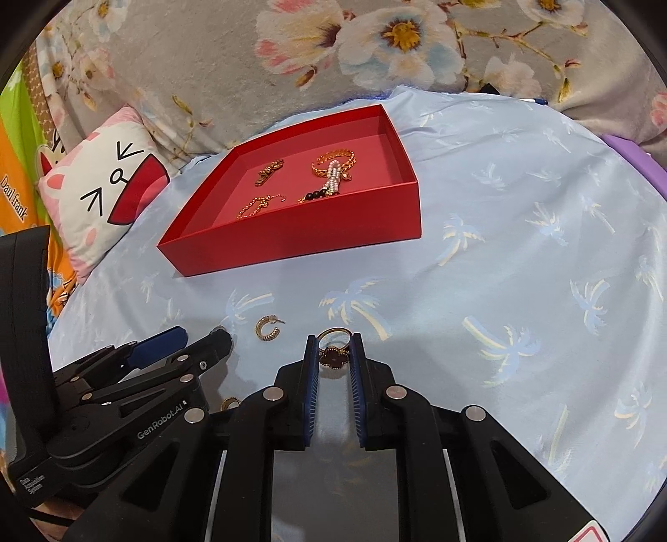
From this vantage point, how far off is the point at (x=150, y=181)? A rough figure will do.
Depth: 0.45 metres.
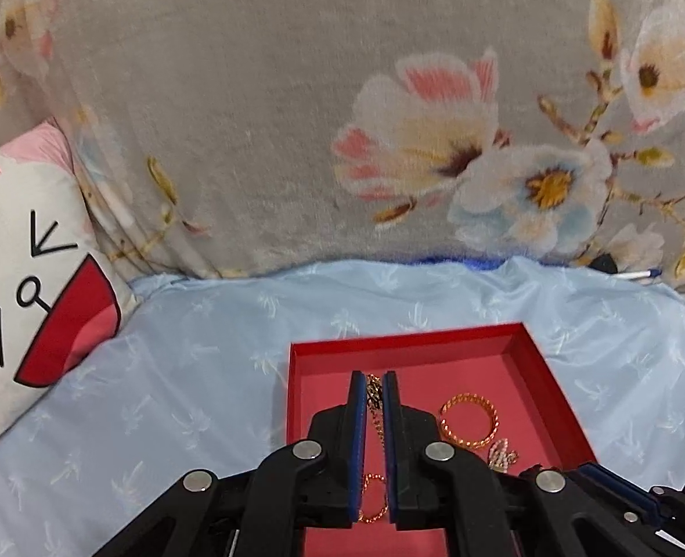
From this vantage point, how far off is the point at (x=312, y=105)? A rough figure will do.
Depth: 0.33 metres.
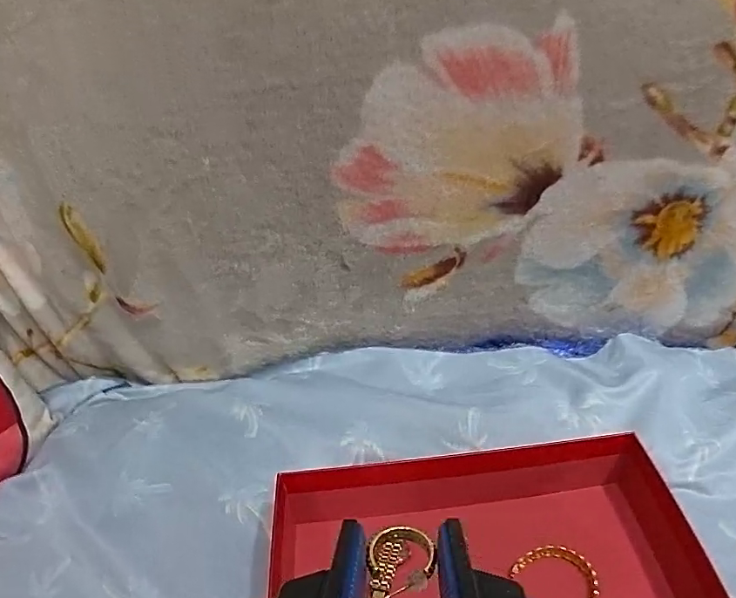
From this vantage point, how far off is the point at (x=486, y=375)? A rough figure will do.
Depth: 0.43 metres.
